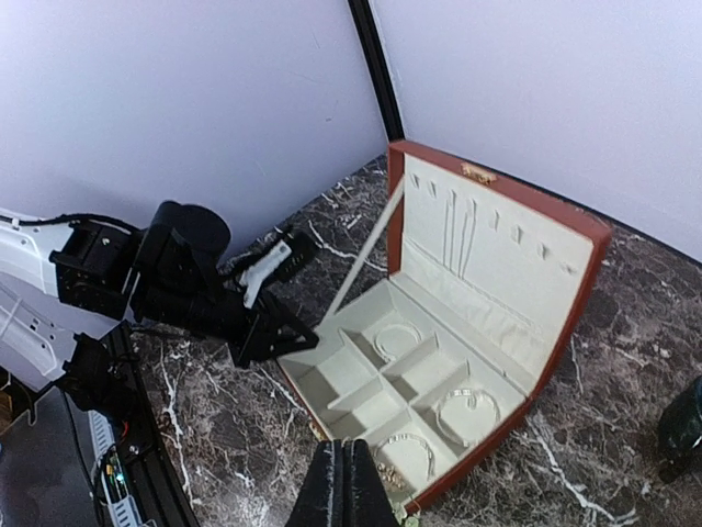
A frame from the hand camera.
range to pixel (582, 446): 11.7 inches
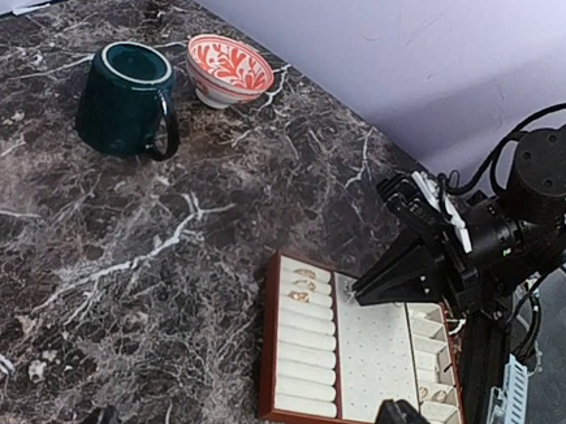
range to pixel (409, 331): 16.9 inches
